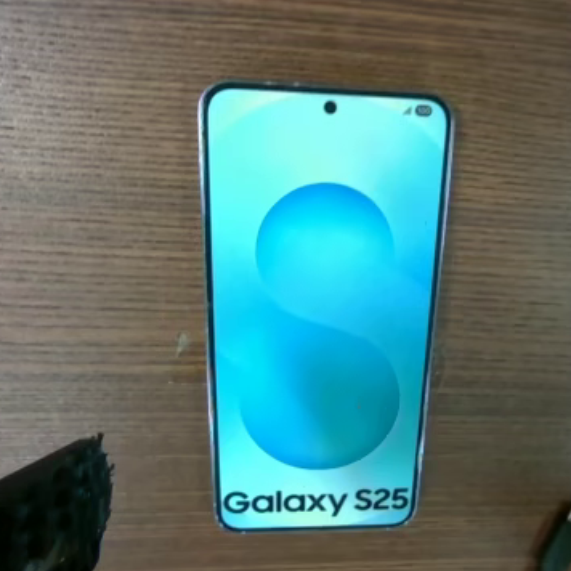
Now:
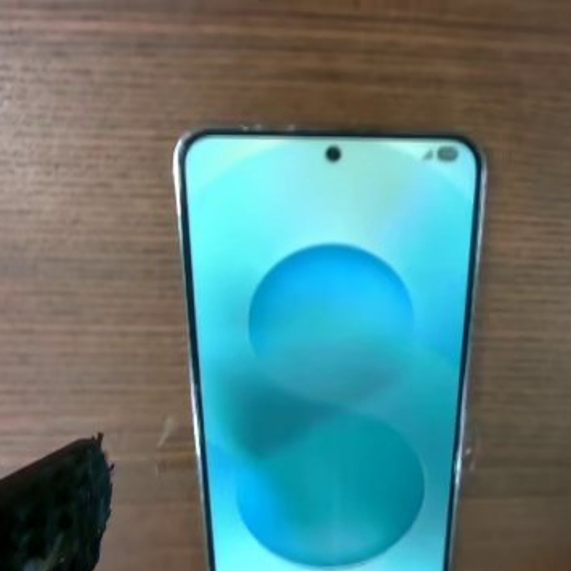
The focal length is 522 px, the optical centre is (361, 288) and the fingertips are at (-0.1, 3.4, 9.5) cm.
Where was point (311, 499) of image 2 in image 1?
[304, 409]
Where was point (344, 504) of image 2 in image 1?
[330, 414]
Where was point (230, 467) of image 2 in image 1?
[236, 378]
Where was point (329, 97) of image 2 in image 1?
[328, 60]
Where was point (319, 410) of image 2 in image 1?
[314, 328]
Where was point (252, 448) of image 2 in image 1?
[256, 361]
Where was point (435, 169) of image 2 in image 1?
[413, 123]
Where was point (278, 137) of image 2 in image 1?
[285, 91]
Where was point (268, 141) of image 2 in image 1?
[277, 95]
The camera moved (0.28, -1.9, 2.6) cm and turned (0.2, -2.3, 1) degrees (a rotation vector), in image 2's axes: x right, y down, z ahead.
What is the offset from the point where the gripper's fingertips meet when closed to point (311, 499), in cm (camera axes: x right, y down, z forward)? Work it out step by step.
Match in image 1: (304, 409)
Lens distortion: small
With the camera's turn undone = (304, 409) rotated by (-0.2, 2.3, -1) degrees = (327, 411)
Disparity in y = 411 − 499 = -88 px
Pixels from centre = 411 − 288 = 123 px
Depth = (focal length × move down − pixels from centre × move ahead) / disparity = (522 × (-1.9) − 123 × 2.6) / (-88) = (-991.8 − 319.8) / (-88) = -1311.6 / (-88) = 14.9 cm
Right of the camera = (x − centre x) × depth / focal length = (311 − 361) × 14.9 / 522 = -1.4 cm
Down from the camera = (y − centre y) × depth / focal length = (499 − 288) × 14.9 / 522 = 6.0 cm
Offset = (right, down, depth) − fingertips = (-1.4, 6.0, 14.9) − (-0.1, 3.4, 9.5) = (-1.3, 2.6, 5.4) cm
Would the fingertips close on that exact spot? no
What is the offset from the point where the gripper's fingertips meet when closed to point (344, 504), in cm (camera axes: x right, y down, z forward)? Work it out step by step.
Match in image 1: (330, 414)
Lens distortion: small
With the camera's turn undone = (330, 414) rotated by (-0.2, 2.3, -1) degrees = (353, 416)
Disparity in y = 416 − 504 = -88 px
Pixels from centre = 416 − 288 = 128 px
Depth = (focal length × move down − pixels from centre × move ahead) / disparity = (522 × (-1.9) − 128 × 2.6) / (-88) = (-991.8 − 332.8) / (-88) = -1324.6 / (-88) = 15.1 cm
Right of the camera = (x − centre x) × depth / focal length = (344 − 361) × 15.1 / 522 = -0.5 cm
Down from the camera = (y − centre y) × depth / focal length = (504 − 288) × 15.1 / 522 = 6.2 cm
Offset = (right, down, depth) − fingertips = (-0.5, 6.2, 15.1) − (-0.1, 3.4, 9.5) = (-0.4, 2.8, 5.6) cm
Would the fingertips close on that exact spot? no
